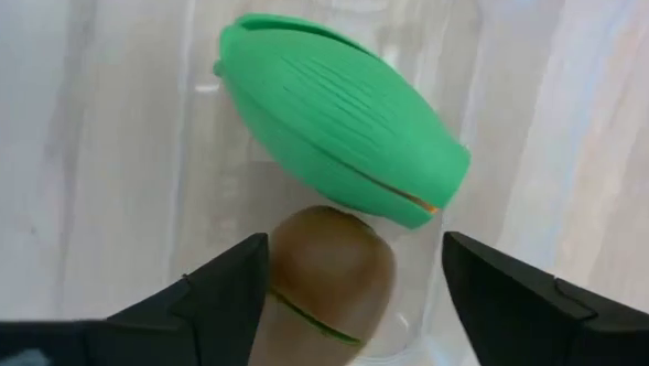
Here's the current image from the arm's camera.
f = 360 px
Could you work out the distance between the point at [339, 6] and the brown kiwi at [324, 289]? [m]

approx 0.105 meters

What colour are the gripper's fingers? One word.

Black

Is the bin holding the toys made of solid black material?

No, the bin is clear and see-through.

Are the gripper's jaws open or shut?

The gripper's jaws are open.

